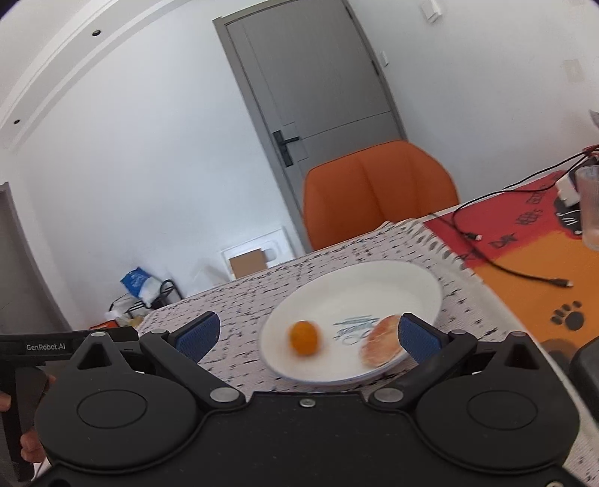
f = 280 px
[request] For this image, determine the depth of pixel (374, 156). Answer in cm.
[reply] 84.2 centimetres
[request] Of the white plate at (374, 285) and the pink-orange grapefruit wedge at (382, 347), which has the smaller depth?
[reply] the pink-orange grapefruit wedge
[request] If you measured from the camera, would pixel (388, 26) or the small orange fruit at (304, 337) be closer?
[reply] the small orange fruit at (304, 337)
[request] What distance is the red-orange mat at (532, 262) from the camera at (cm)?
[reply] 27.8 centimetres
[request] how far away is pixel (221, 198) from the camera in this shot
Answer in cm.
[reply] 175.8 centimetres
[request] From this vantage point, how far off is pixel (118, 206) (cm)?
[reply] 174.4 centimetres
